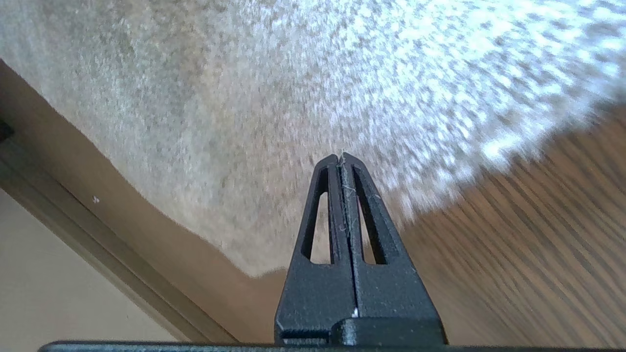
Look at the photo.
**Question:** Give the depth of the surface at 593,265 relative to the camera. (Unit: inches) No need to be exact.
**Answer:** 5 in, roughly.

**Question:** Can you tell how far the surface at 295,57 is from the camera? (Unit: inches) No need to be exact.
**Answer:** Roughly 6 in from the viewpoint.

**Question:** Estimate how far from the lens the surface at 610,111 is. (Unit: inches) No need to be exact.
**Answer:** It's 4 in away.

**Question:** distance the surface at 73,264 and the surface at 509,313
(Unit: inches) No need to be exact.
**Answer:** Around 29 in, point to point.

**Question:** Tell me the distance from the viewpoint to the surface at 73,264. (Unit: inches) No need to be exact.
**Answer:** Approximately 25 in.

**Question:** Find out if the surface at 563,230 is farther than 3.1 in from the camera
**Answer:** Yes

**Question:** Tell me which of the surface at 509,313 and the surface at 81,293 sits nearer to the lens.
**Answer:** The surface at 509,313, I think.

